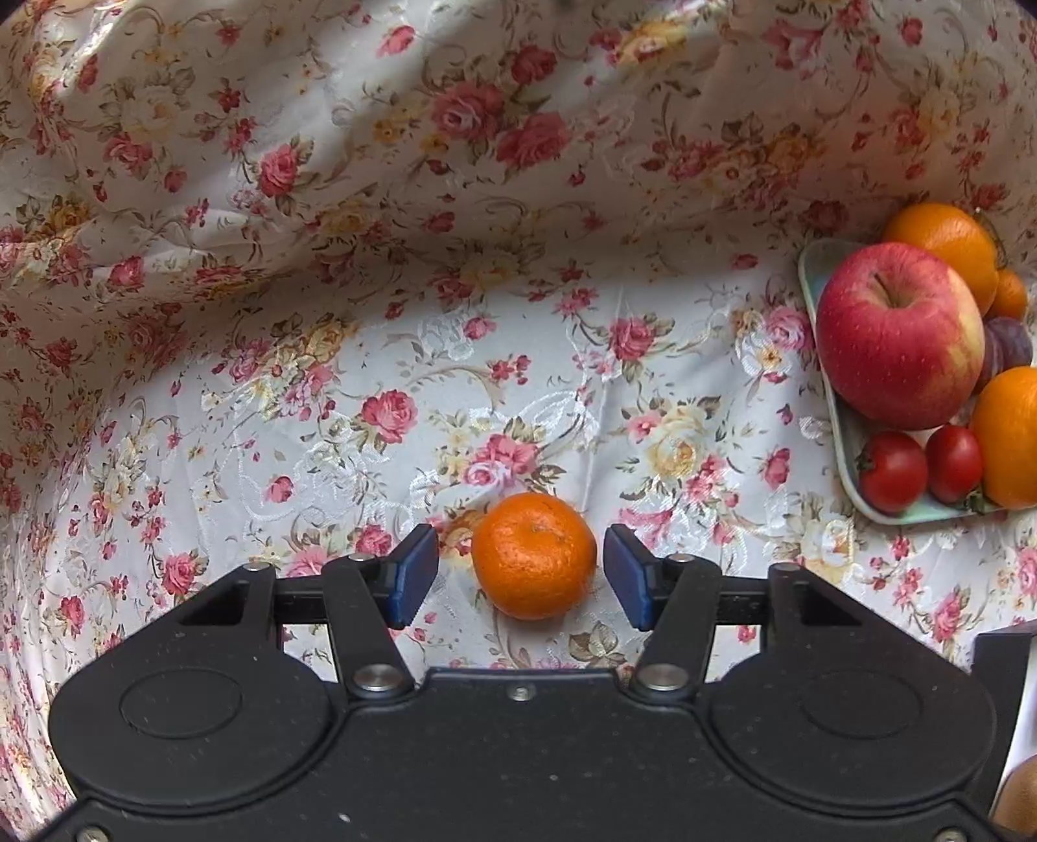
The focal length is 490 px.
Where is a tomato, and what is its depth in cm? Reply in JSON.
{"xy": [891, 463], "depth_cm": 15.0}
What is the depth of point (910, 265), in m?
0.13
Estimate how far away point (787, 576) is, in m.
0.09
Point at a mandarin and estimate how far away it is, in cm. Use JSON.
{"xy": [535, 550], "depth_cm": 14.9}
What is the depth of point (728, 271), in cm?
21.0
